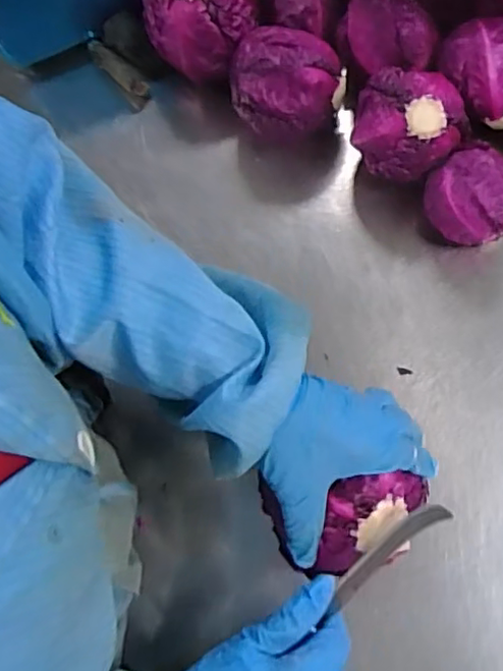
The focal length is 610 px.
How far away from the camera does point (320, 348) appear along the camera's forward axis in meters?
0.594

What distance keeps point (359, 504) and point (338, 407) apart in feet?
0.220

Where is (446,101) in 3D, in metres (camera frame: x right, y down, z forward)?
(0.189, -0.230, 0.548)

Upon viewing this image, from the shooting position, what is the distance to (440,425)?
1.855 ft

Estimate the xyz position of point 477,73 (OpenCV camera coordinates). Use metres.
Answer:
(0.231, -0.272, 0.572)

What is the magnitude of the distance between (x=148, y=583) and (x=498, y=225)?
1.463 ft

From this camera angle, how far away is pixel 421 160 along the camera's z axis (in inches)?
22.50

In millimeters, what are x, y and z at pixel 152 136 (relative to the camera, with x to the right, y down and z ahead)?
(-109, -234, 716)

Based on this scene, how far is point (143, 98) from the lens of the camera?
0.729 metres

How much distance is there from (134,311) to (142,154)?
1.196 feet

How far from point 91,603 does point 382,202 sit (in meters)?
0.451

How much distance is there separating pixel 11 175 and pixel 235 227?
0.306 meters

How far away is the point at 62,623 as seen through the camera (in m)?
0.326

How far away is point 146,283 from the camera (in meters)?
0.404

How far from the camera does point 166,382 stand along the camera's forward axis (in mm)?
412

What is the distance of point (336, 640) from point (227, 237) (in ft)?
1.231

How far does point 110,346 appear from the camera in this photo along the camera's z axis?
16.29 inches

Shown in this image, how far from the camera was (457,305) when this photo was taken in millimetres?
595
